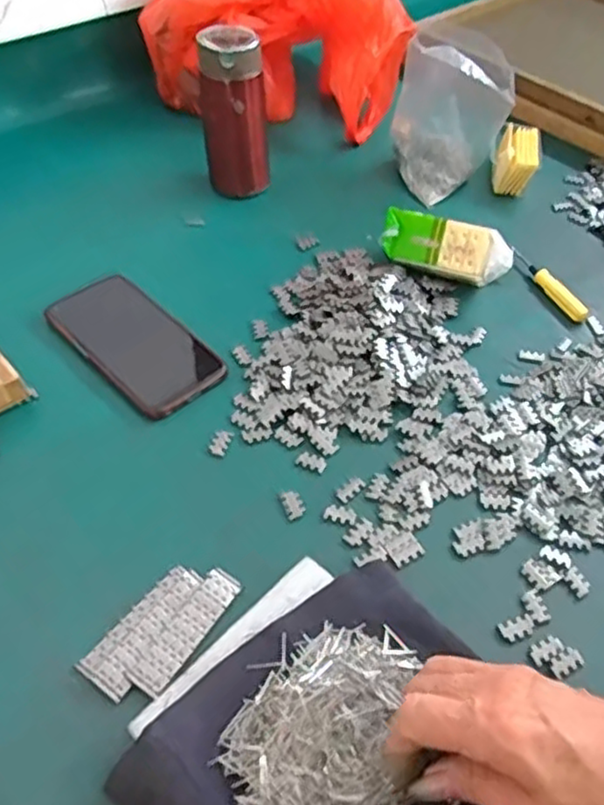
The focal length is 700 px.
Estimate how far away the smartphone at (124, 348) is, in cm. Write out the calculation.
Edge pixels: (77, 290), (193, 399)
True size parallel to the image plane ≈ 13.3 cm
Apparent size = √((193 - 77)² + (399 - 290)²) = 159 px
Distance = focal length · true size / apparent size = 700 · 13.3 / 159 = 58.6 cm
